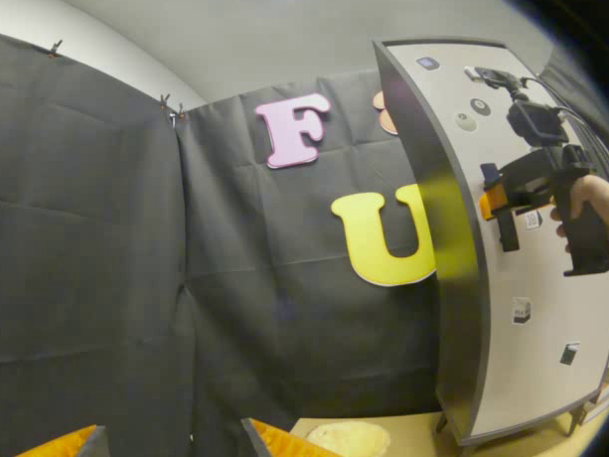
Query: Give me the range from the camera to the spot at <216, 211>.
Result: About 1011 mm.
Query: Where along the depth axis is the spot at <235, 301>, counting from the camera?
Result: About 912 mm.
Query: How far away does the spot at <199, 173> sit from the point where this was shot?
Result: About 1062 mm.
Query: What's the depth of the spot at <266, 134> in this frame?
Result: About 1093 mm.
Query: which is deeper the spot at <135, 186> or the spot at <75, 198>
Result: The spot at <135, 186>.
